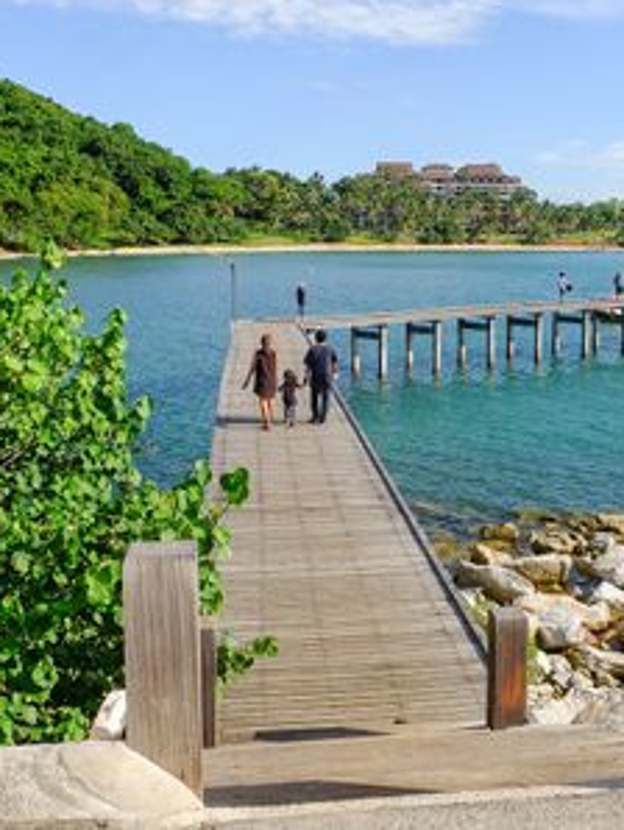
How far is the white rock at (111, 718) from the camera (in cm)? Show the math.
Opposite edges: (112, 690), (109, 740)
Actual size ≈ 23.3 cm
Size in pixels = √((112 − 109)² + (740 − 690)²) = 50 px
Focal length ≈ 940 px
Depth = focal length × actual size / size in pixels = 940 × 23.3 / 50 = 438.0 cm
